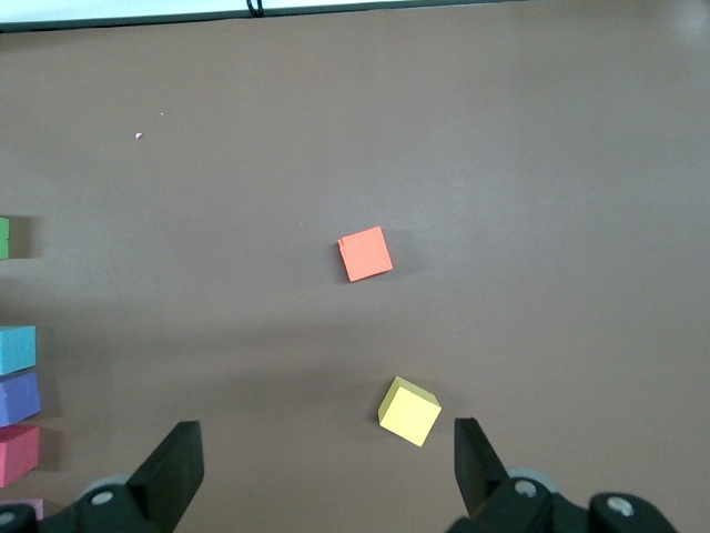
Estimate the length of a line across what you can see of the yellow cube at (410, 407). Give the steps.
Actual size ≈ 6.8 cm
Edge pixels: (397, 433), (421, 388)
Size in the image = √((421 - 397)² + (433 - 388)²) = 51 px
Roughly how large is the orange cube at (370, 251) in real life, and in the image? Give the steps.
Actual size ≈ 5.8 cm
Edge pixels: (344, 260), (386, 247)
Size in the image = √((386 - 344)² + (260 - 247)²) = 44 px
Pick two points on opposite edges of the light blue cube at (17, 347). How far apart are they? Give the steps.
Actual size ≈ 6.0 cm
Edge pixels: (17, 327), (17, 370)
Size in the image = 370 - 327 = 43 px
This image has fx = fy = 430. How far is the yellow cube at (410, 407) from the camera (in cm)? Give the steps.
Depth = focal length · actual size / size in the image = 430 · 6.8 / 51 = 57.3 cm
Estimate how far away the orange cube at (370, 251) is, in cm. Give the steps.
Depth = focal length · actual size / size in the image = 430 · 5.8 / 44 = 56.7 cm
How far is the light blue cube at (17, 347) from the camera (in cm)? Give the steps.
Depth = focal length · actual size / size in the image = 430 · 6.0 / 43 = 60.0 cm
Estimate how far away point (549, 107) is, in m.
0.626
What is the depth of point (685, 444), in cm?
63.0
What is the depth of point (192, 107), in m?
0.624
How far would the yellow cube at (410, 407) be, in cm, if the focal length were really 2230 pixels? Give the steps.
Depth = focal length · actual size / size in the image = 2230 · 6.8 / 51 = 297.3 cm
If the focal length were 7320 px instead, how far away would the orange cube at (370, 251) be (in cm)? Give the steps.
Depth = focal length · actual size / size in the image = 7320 · 5.8 / 44 = 964.9 cm
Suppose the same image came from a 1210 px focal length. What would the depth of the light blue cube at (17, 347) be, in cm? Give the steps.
Depth = focal length · actual size / size in the image = 1210 · 6.0 / 43 = 168.8 cm
